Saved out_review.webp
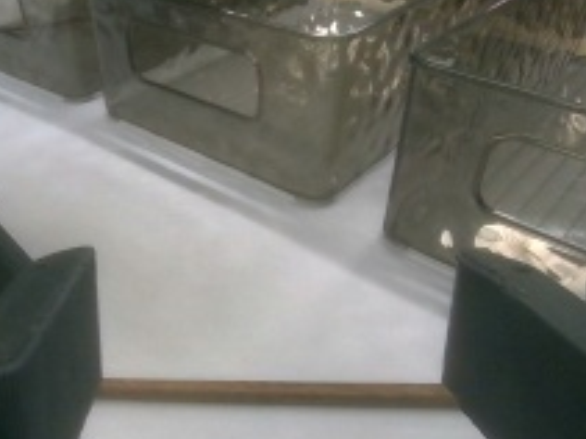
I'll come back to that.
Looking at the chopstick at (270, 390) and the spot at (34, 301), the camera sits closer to the spot at (34, 301).
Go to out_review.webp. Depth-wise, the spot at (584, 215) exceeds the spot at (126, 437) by 95 millimeters.
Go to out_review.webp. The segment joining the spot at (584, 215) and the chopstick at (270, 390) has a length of 160 millimeters.
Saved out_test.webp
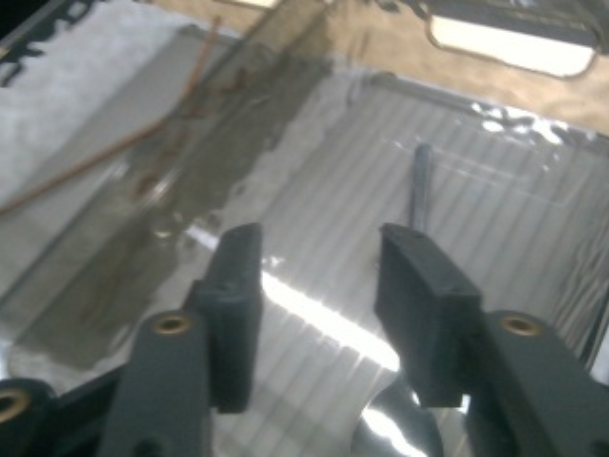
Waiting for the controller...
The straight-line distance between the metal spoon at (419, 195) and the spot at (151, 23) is 259 millimeters.
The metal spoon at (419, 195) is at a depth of 234 millimeters.
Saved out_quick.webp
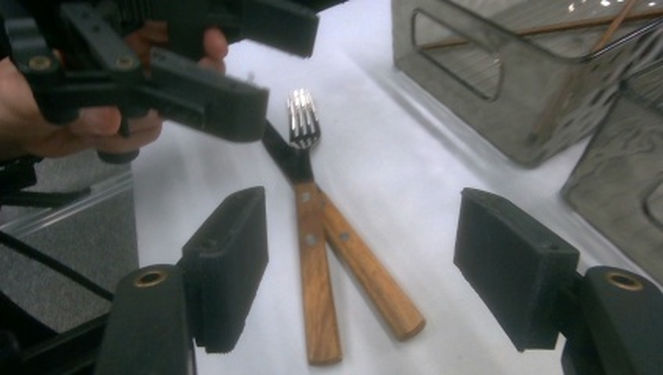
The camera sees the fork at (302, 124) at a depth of 264 millimeters.
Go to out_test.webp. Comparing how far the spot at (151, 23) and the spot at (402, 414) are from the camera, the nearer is the spot at (402, 414).
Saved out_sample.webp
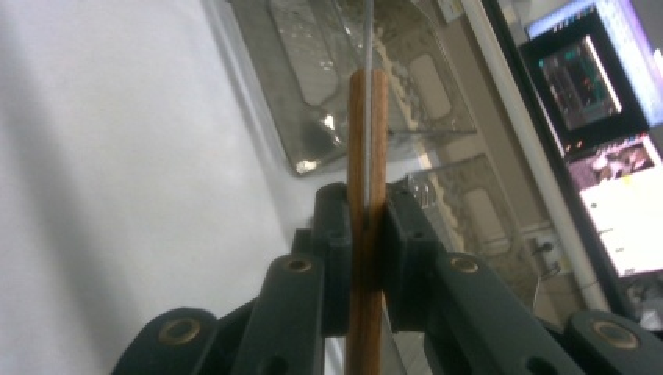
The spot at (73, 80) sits 143 millimeters from the camera.
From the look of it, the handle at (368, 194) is 79 millimeters from the camera.
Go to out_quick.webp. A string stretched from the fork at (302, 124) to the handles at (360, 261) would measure 128 millimeters.
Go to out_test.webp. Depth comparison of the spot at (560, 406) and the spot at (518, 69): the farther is the spot at (518, 69).
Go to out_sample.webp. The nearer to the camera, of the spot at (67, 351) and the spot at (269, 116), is the spot at (67, 351).
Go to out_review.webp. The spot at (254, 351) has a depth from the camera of 204 millimeters.
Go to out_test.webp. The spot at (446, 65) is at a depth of 255 millimeters.
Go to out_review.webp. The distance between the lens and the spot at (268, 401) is 187 millimeters.
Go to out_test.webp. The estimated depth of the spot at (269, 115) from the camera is 236 millimeters.
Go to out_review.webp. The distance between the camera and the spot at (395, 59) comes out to 273 millimeters.
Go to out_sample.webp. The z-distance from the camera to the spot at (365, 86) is 88 millimeters.
